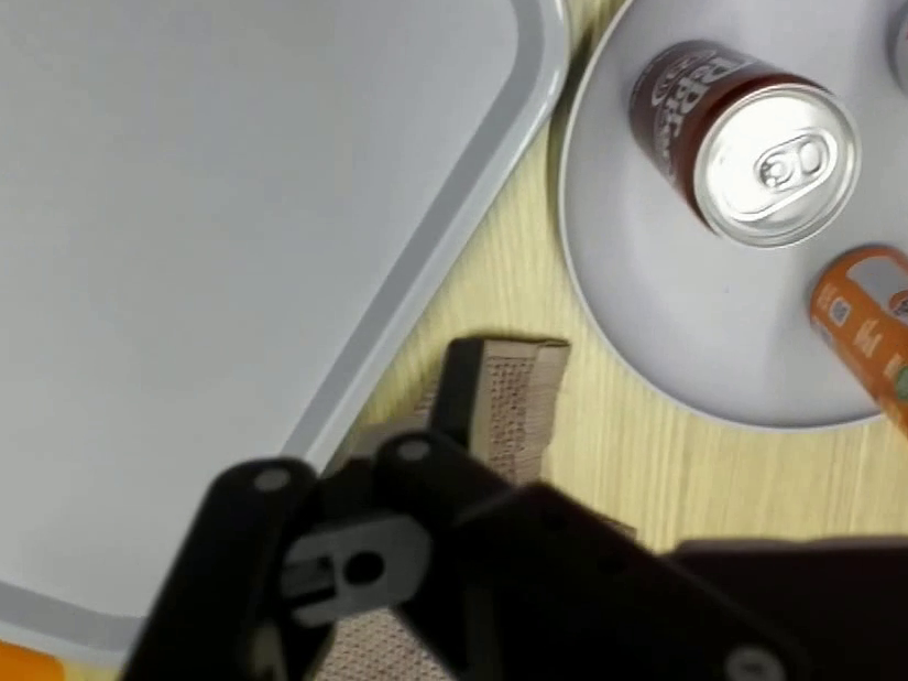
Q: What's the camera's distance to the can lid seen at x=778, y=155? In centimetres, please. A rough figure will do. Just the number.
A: 25
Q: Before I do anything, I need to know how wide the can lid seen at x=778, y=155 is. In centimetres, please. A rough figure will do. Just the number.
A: 5
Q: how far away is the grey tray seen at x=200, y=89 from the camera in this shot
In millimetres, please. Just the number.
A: 322
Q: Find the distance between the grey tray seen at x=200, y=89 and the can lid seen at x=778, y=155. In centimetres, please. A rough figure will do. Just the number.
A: 23
